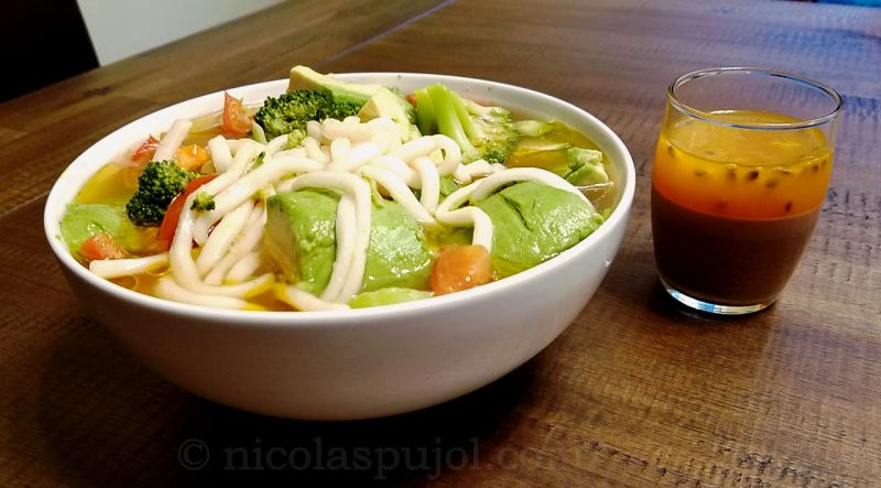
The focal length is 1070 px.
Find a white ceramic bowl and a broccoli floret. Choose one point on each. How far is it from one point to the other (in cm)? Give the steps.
White ceramic bowl: pixel (352, 337), depth ≈ 32.4 cm
Broccoli floret: pixel (301, 111), depth ≈ 46.9 cm
Difference in the image plane ≈ 9.3 cm
Depth difference = 46.9 - 32.4 = 14.5 cm
Straight-line distance = sqrt(difference in the image plane^2 + depth difference^2) = sqrt(9.3^2 + 14.5^2) = 17.2 cm
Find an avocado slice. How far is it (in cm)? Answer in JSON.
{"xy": [317, 242], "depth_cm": 36.2}
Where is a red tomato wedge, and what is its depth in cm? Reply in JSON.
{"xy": [177, 209], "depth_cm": 40.7}
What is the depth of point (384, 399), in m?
0.346
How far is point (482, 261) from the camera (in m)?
0.368
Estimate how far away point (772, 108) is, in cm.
47.1
